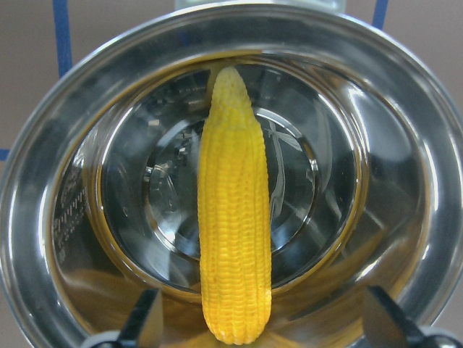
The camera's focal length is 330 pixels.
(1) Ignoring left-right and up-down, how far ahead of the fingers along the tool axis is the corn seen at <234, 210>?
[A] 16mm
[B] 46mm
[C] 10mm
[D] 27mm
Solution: B
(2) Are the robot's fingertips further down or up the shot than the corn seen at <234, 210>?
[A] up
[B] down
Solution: B
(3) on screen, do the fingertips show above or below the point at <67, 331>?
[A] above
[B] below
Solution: A
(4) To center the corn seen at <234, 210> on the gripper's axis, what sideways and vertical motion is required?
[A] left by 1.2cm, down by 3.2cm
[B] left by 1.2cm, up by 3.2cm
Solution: B
